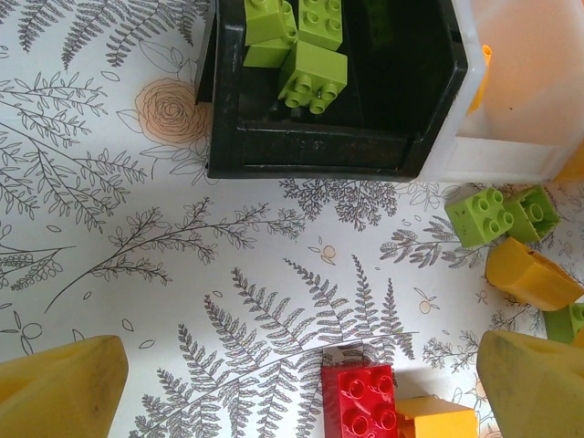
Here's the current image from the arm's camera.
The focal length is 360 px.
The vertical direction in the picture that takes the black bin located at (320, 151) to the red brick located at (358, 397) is down.
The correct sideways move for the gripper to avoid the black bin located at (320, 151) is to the left.
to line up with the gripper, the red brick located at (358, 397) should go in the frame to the left.
